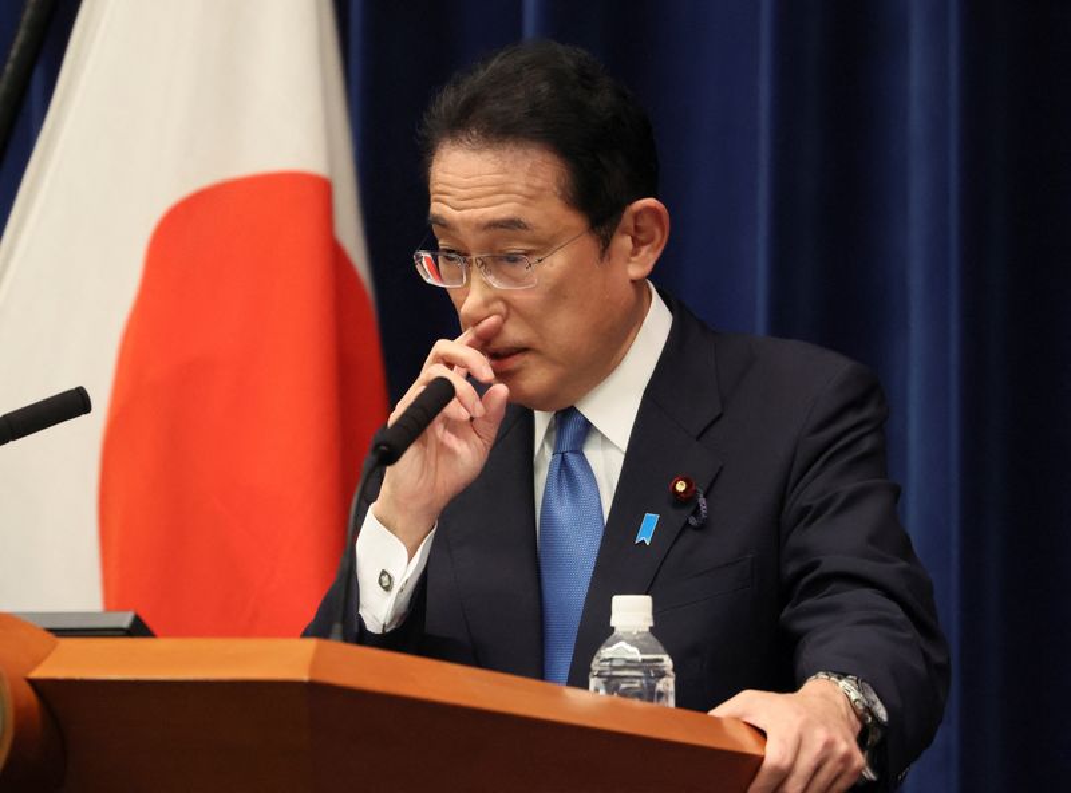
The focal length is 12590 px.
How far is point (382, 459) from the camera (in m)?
9.514
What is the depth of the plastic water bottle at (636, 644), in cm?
977.5
